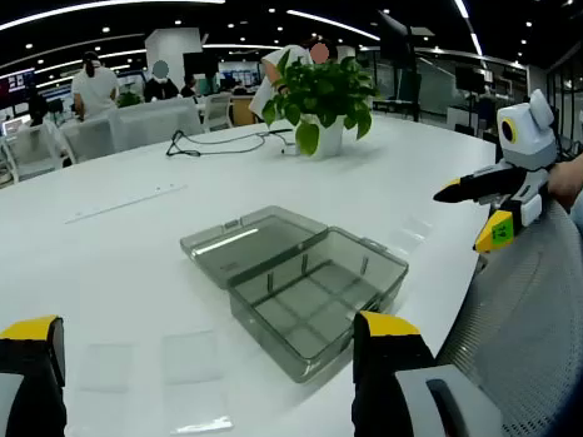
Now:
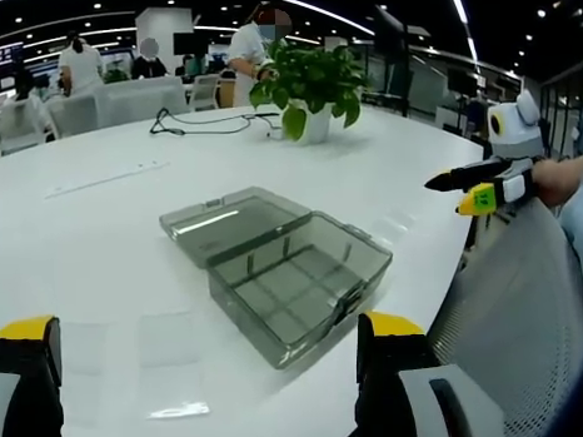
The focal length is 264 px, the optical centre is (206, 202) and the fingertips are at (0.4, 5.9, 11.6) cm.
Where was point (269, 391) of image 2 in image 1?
[290, 404]
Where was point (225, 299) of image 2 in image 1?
[247, 318]
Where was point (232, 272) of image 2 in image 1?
[252, 291]
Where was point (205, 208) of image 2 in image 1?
[224, 229]
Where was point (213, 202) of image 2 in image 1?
[231, 223]
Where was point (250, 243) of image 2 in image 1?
[270, 262]
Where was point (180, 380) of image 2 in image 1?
[204, 396]
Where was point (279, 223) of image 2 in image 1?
[297, 241]
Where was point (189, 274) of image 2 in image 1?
[210, 295]
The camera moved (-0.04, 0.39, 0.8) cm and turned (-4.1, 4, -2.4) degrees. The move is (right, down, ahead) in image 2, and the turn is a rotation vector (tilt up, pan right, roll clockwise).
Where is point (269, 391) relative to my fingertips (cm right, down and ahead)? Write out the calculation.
Same point in image 1: (290, 404)
Lens distortion: too large to triangulate
Estimated depth ≈ 16.2 cm
Right of the camera ≈ 4.9 cm
Down from the camera ≈ 14.6 cm
Offset = (right, down, depth) - fingertips = (4.9, 14.6, 16.2) - (0.4, 5.9, 11.6) = (4.5, 8.7, 4.6) cm
If I closed now, would that point be between the fingertips? no
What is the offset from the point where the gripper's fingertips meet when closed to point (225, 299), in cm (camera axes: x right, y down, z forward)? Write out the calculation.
Same point in image 1: (247, 318)
Lens distortion: small
With the camera's turn undone = (247, 318) rotated by (4.1, -4, 2.4) degrees = (223, 296)
Parallax in y = 296 - 299 = -3 px, too small to triangulate
Estimated depth ≈ 22.2 cm
Right of the camera ≈ 1.7 cm
Down from the camera ≈ 8.6 cm
Offset = (right, down, depth) - fingertips = (1.7, 8.6, 22.2) - (0.4, 5.9, 11.6) = (1.3, 2.7, 10.6) cm
If I closed now, would that point be between the fingertips? no
